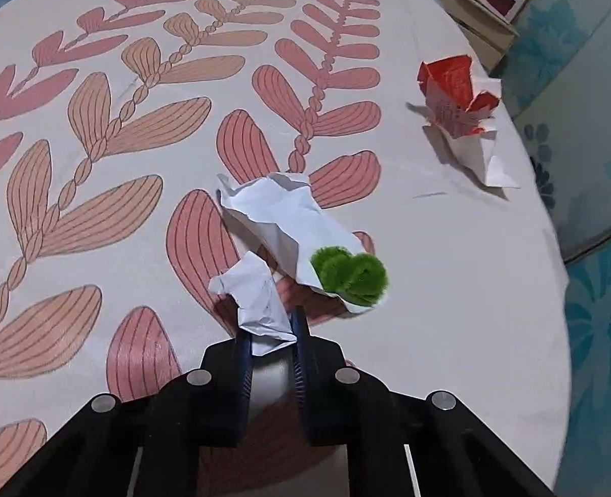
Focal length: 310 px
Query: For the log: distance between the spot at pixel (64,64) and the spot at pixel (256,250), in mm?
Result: 235 mm
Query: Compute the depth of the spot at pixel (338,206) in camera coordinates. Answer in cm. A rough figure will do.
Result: 16 cm
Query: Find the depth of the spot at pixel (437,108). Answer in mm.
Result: 229 mm
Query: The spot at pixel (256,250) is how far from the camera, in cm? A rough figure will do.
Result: 14 cm
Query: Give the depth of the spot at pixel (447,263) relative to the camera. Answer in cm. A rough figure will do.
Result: 16 cm
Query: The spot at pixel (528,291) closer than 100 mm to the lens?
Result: no
